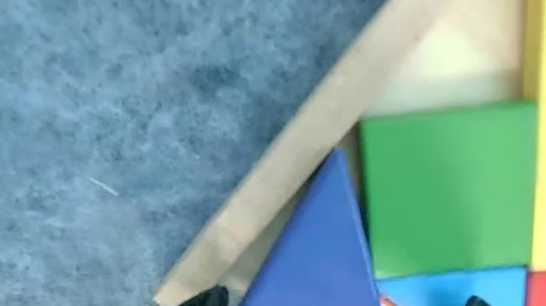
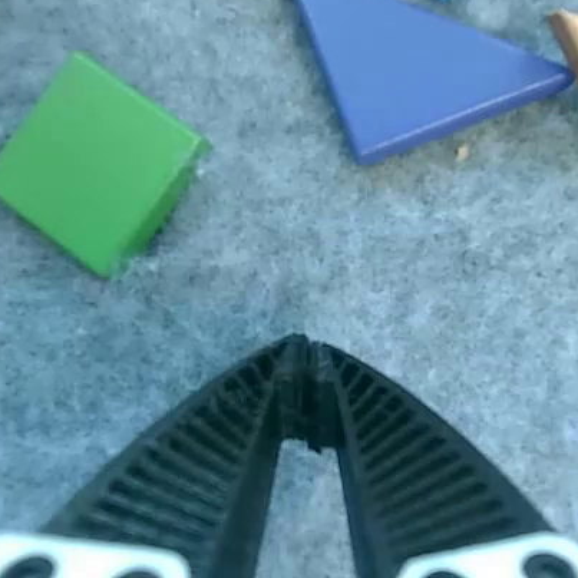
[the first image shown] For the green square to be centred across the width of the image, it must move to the left.
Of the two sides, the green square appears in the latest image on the left.
